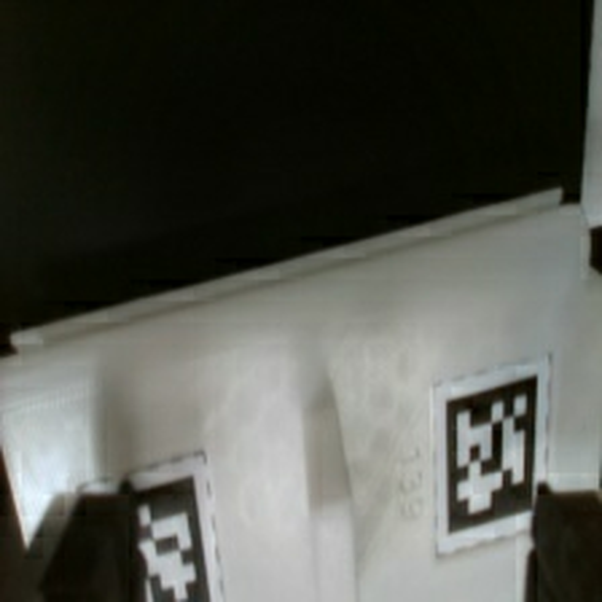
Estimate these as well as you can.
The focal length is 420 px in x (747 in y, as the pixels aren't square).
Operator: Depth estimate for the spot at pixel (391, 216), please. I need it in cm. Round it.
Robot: 10 cm
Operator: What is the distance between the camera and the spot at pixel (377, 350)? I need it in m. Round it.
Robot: 0.09 m
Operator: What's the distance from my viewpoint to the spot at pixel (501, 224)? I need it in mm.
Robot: 89 mm
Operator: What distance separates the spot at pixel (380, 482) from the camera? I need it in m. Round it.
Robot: 0.09 m
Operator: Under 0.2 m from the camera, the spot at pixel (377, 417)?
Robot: Yep
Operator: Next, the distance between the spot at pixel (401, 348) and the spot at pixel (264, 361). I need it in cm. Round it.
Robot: 3 cm
